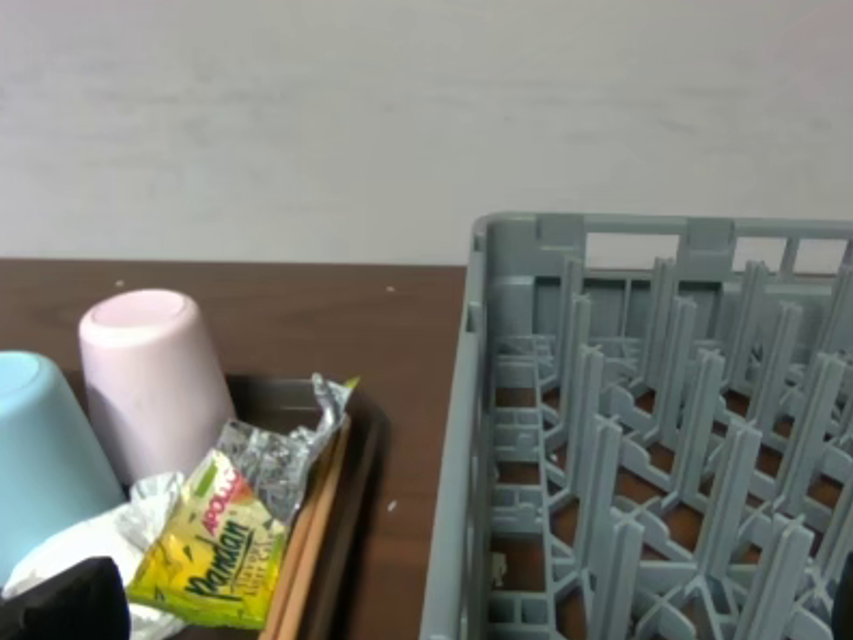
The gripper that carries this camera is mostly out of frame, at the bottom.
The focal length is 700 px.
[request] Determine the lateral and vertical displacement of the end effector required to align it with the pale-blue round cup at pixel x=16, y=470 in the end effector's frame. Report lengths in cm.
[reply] Left by 19.1 cm, down by 8.8 cm
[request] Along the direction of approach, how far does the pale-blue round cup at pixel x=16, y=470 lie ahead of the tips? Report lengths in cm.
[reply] Around 16.6 cm
